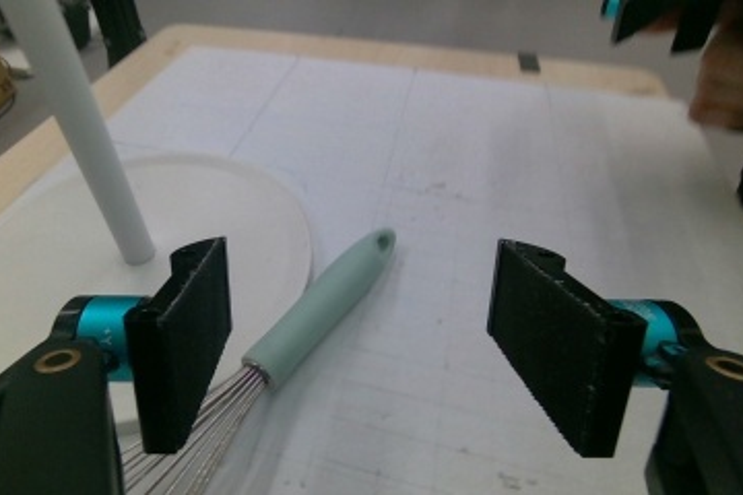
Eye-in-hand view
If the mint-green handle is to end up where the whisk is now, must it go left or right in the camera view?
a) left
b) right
a
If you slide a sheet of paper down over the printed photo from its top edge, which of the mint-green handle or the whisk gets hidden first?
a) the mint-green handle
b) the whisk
a
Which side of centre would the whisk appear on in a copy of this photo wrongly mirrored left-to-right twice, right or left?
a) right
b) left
b
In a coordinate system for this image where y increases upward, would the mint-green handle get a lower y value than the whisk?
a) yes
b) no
b
